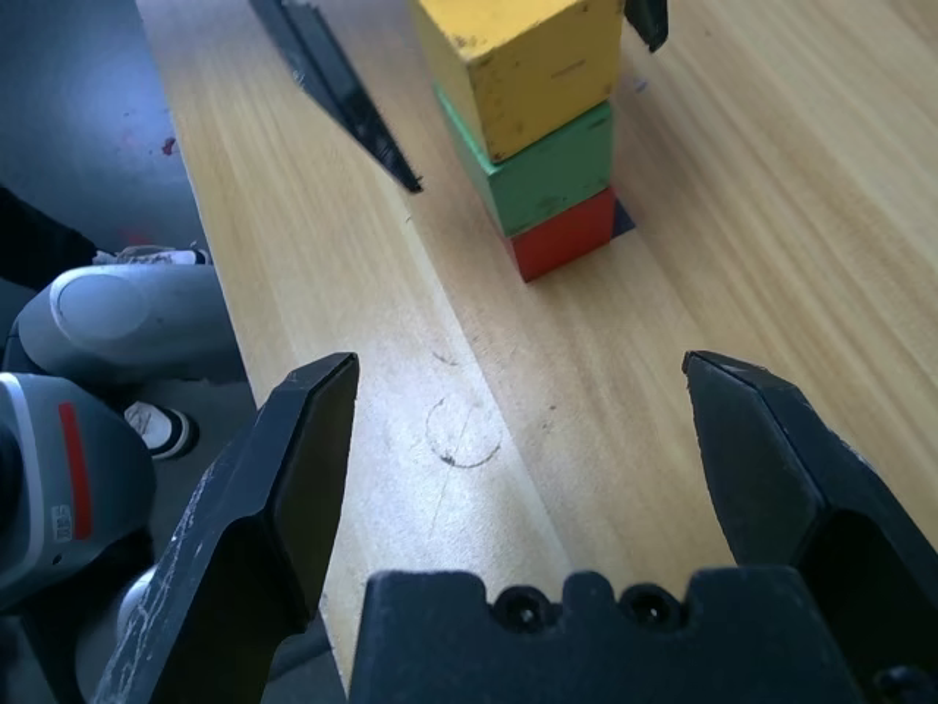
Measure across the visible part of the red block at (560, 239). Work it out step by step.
Real size ≈ 3.9 cm
Edge pixels: (517, 262), (613, 212)
Size in pixels = sqrt((613 - 517)^2 + (262 - 212)^2) = 108 px
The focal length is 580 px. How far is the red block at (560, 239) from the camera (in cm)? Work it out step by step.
Depth = focal length * real size / size in pixels = 580 * 3.9 / 108 = 20.9 cm
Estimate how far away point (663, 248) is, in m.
0.23
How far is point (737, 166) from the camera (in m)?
0.23
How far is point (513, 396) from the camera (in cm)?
21.8
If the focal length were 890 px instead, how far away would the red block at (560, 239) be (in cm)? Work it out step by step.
Depth = focal length * real size / size in pixels = 890 * 3.9 / 108 = 32.1 cm
